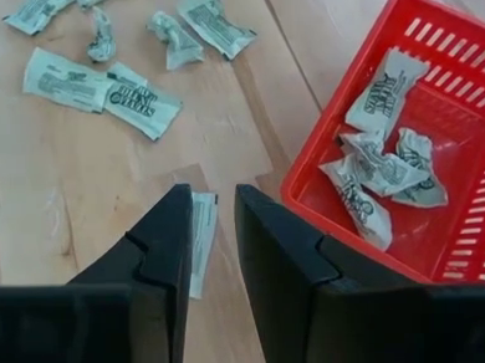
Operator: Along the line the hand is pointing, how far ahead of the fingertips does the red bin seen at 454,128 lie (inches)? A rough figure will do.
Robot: 6
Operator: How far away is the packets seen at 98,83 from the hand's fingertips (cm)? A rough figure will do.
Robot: 19
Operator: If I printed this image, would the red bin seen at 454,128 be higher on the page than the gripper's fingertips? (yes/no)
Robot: Yes.
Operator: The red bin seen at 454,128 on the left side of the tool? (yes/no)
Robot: No.
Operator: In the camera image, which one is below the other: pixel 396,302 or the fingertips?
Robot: Pixel 396,302.
